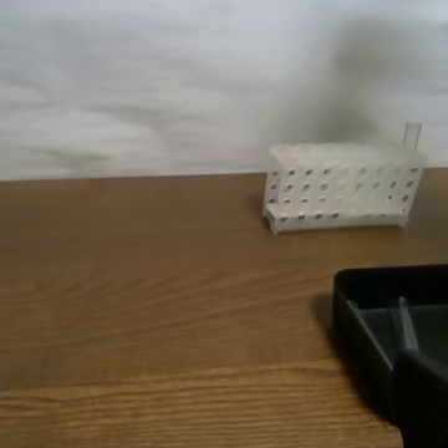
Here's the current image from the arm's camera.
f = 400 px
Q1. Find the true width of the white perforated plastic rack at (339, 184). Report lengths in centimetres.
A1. 10.3cm.

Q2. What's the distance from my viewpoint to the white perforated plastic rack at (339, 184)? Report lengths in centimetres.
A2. 47.4cm.

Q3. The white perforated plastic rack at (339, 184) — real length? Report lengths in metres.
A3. 0.186m.

